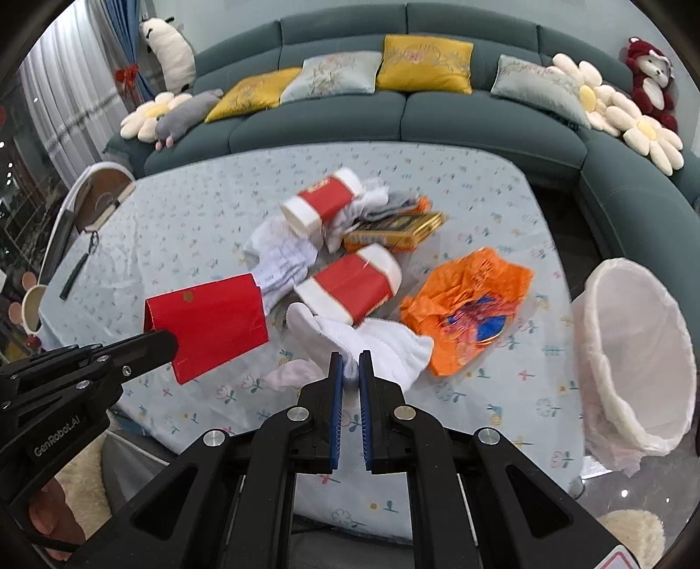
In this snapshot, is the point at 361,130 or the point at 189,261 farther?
the point at 361,130

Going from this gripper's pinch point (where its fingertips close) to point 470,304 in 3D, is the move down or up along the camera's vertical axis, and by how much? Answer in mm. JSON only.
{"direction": "up", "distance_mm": 27}

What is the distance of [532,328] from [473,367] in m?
0.08

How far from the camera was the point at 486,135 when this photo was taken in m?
0.69

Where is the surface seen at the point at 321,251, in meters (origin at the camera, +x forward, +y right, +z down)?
(0.320, -0.036, -0.051)

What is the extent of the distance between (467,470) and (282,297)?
0.797ft

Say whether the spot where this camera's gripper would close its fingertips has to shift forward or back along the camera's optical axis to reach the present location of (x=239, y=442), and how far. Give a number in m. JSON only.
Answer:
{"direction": "back", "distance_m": 0.059}

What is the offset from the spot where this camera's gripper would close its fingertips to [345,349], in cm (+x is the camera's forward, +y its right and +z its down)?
(0.1, -0.4, -1.0)

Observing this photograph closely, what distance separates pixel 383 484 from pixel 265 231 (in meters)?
0.31

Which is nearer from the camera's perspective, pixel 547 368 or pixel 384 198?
pixel 547 368

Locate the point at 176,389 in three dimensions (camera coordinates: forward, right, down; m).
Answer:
(0.233, -0.186, 0.101)

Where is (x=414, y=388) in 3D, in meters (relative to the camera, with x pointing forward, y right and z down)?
(0.213, 0.053, 0.078)

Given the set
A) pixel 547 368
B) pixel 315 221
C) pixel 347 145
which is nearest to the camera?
pixel 547 368

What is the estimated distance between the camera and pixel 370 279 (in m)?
0.23

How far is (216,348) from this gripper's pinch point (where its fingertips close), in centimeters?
9.9

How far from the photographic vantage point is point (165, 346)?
122 millimetres

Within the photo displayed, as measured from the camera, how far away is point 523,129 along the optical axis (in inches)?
25.49

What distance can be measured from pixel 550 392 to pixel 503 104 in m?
1.02

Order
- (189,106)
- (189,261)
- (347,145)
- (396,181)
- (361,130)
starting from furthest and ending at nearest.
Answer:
1. (189,106)
2. (361,130)
3. (347,145)
4. (396,181)
5. (189,261)

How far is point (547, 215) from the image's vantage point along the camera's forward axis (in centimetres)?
91.7

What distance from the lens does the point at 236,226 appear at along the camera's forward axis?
0.38 metres

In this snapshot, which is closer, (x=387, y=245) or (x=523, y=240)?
(x=387, y=245)

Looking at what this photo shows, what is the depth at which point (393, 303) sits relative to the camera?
10.38 inches

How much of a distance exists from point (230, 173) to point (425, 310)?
1.691ft

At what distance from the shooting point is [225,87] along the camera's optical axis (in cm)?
113.7

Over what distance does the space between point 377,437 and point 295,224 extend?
24.3 cm

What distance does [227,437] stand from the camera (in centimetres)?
6.5
